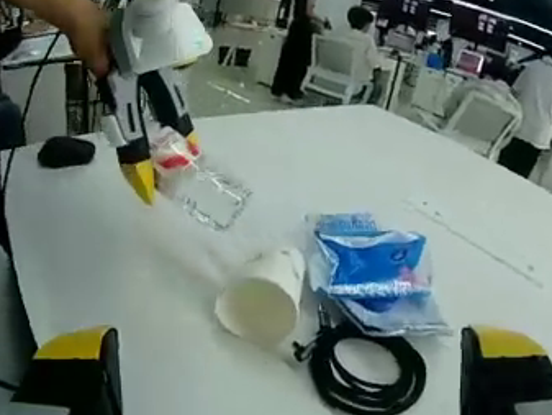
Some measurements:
For my depth test, please say which of point x=154, y=325 and point x=500, y=196 is the farther object.
point x=500, y=196
For my depth test, please say which of point x=431, y=86 and point x=135, y=245 is the farther object.
point x=431, y=86
For my depth test, please say which of point x=161, y=41 and point x=506, y=233 is the farther object.
point x=506, y=233
How far is point x=312, y=192 from where the picture was taken? (in centimetres)
54.7
how far apart point x=135, y=245 and point x=312, y=192
(in centimetres)
29.0
Point x=500, y=196 and point x=154, y=325: distance? (in centimetres)
79.1
